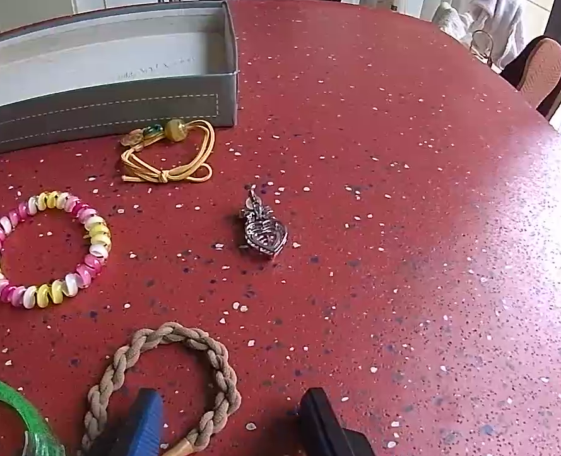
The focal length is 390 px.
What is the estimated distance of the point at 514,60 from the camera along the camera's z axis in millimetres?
697

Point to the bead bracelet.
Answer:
[48, 247]

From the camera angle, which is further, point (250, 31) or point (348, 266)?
point (250, 31)

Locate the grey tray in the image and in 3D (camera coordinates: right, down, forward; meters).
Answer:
(50, 119), at (-0.137, -0.074, 0.204)

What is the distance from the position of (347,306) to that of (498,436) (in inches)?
3.28

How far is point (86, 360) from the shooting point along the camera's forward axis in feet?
0.406

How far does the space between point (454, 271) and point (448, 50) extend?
1.299ft

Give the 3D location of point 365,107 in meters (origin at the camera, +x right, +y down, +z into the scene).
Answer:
(0.064, -0.090, 0.275)

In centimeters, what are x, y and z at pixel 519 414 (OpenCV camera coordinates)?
(10.3, 6.9, 12.6)

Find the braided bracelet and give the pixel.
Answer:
(171,370)

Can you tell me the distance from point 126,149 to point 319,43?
9.86 inches

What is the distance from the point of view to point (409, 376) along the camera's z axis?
0.134 metres

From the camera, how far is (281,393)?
12.5 cm

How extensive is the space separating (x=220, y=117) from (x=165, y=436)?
0.592ft

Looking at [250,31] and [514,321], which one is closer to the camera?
[514,321]

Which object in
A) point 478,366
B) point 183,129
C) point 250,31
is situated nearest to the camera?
point 478,366

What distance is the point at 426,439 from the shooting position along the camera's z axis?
11.7cm

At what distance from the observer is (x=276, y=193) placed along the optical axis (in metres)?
0.195

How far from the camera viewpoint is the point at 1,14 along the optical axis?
2.588 feet

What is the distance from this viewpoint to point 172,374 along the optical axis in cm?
12.5
